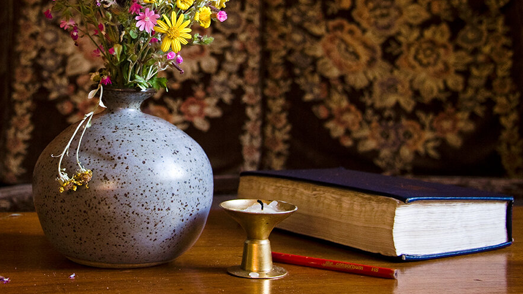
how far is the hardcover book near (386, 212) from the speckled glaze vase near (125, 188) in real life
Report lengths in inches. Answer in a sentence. The 3D distance between the speckled glaze vase near (125, 188) and the hardcover book near (386, 212) comes to 10.9 in.
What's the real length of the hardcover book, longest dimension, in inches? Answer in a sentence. Physically, the hardcover book is about 11.6 in in length.
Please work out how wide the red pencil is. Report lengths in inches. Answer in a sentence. The width of the red pencil is 0.3 in.
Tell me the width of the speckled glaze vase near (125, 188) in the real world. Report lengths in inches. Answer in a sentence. The span of the speckled glaze vase near (125, 188) from edge to edge is 6.7 in.
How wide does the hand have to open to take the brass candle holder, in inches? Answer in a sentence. The real width of the brass candle holder is roughly 2.9 in.
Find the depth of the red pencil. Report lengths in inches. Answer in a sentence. The red pencil is at a depth of 37.2 in.
